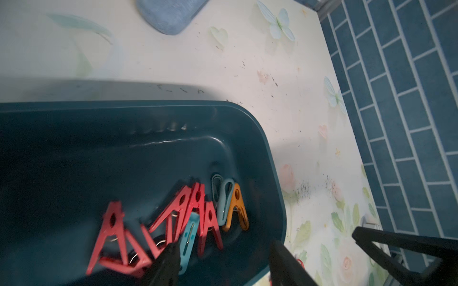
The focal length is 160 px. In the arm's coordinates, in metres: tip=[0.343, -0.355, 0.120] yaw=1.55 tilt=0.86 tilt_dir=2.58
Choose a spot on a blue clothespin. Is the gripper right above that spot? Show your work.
Blue clothespin: pixel (188, 236)
Where the gripper would land: (179, 221)
Error right in the image: about 0.009 m
Error up in the image: about -0.014 m
Image right, in the arm's axes = (cos(yaw), sin(yaw)) = (cos(1.55), sin(1.55)) = (0.021, 1.000)
Image up, in the arm's axes = (-sin(yaw), cos(yaw)) = (-1.000, 0.021)
Move = error right * image right + error up * image up = 0.009 * (0.021, 1.000) + (-0.014) * (-1.000, 0.021) = (0.014, 0.009) m
Goal = tip + move = (0.343, -0.355) + (0.014, 0.009) = (0.357, -0.346) m
Length of the move = sqrt(0.014^2 + 0.009^2) = 0.017 m
Lined up (within 0.02 m)? 0.017 < 0.02, so yes
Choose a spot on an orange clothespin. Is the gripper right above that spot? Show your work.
Orange clothespin: pixel (237, 200)
Where the gripper would land: (179, 221)
Error right in the image: about 0.073 m
Error up in the image: about 0.020 m
Image right, in the arm's axes = (cos(yaw), sin(yaw)) = (cos(1.55), sin(1.55)) = (0.021, 1.000)
Image up, in the arm's axes = (-sin(yaw), cos(yaw)) = (-1.000, 0.021)
Move = error right * image right + error up * image up = 0.073 * (0.021, 1.000) + 0.020 * (-1.000, 0.021) = (-0.018, 0.073) m
Goal = tip + move = (0.343, -0.355) + (-0.018, 0.073) = (0.325, -0.282) m
Length of the move = sqrt((-0.018)^2 + 0.073^2) = 0.075 m
Lined up (within 0.02 m)? 0.075 >= 0.02, so no
